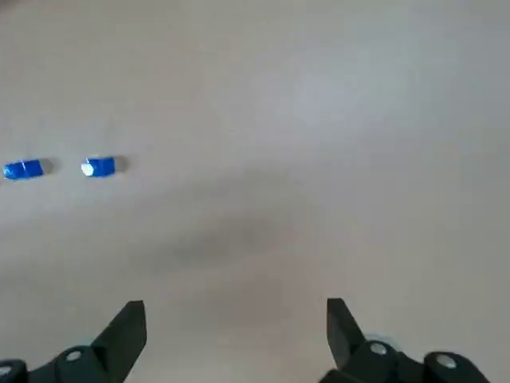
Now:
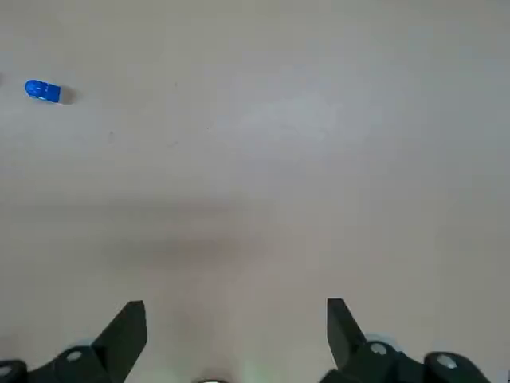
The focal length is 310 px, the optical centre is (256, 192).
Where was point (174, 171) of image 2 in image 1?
[245, 218]
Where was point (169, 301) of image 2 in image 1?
[267, 351]
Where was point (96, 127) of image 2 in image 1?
[156, 189]
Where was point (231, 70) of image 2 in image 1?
[283, 95]
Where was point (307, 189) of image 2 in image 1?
[396, 206]
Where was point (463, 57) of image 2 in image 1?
out of view
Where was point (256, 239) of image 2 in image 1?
[349, 272]
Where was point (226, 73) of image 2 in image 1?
[278, 99]
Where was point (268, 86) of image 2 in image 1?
[328, 102]
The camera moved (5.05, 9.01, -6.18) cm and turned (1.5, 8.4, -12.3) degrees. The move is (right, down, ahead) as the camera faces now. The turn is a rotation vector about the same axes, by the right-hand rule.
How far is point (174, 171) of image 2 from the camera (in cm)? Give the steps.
Match in image 1: (245, 218)
Lens distortion: small
Without the rotation = (245, 218) rotated by (-1.5, -8.4, 12.3) degrees = (193, 219)
Disparity in y = 219 − 171 = 48 px
Pixels from centre = 219 − 192 = 27 px
Depth = (focal length × move down − pixels from centre × move ahead) ÷ disparity = (310 × 9.01 − 27 × (-6.18)) ÷ 48 = (2793.1 − (-166.86)) ÷ 48 = 2959.96 ÷ 48 = 61.7 cm
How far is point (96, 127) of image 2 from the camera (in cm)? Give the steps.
Match in image 1: (156, 189)
Lens distortion: small
Without the rotation = (156, 189) rotated by (-1.5, -8.4, 12.3) degrees = (106, 170)
Disparity in y = 170 − 127 = 43 px
Pixels from centre = 170 − 192 = -22 px
Depth = (focal length × move down − pixels from centre × move ahead) ÷ disparity = (310 × 9.01 − (-22) × (-6.18)) ÷ 43 = (2793.1 − 135.96) ÷ 43 = 2657.14 ÷ 43 = 61.8 cm
